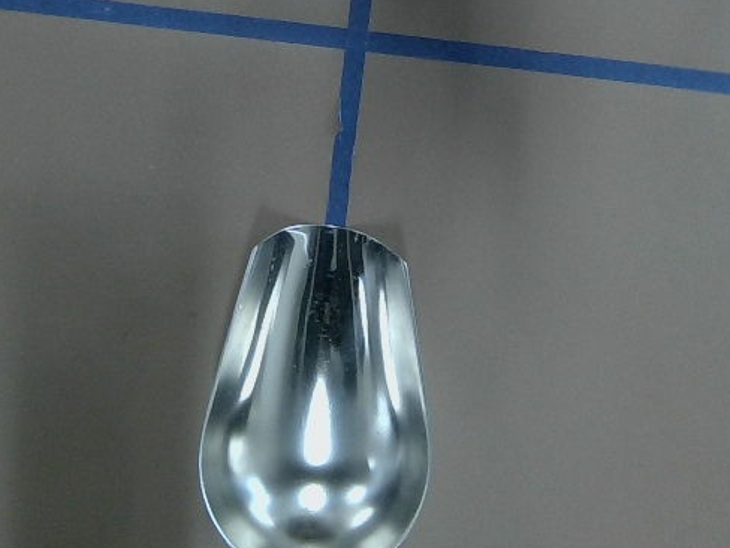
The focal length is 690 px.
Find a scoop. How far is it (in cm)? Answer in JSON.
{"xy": [313, 452], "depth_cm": 30.3}
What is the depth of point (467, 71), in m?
0.334
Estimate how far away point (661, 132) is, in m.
0.338
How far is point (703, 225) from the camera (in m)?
0.339
